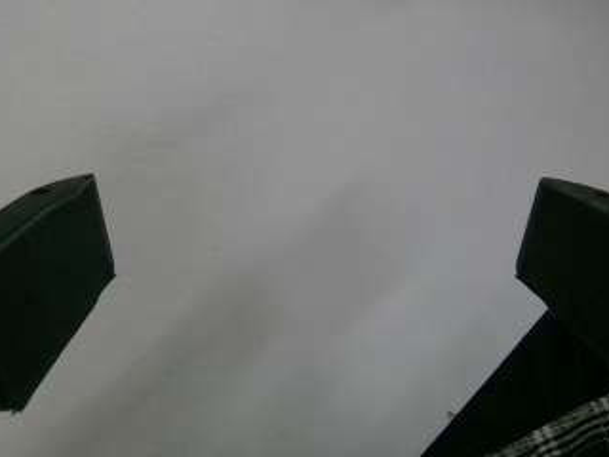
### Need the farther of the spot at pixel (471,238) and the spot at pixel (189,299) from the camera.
The spot at pixel (471,238) sits farther back.

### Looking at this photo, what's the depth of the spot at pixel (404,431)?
Its depth is about 0.141 meters.

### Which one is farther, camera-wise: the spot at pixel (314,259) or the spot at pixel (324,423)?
The spot at pixel (314,259) is the farther one.

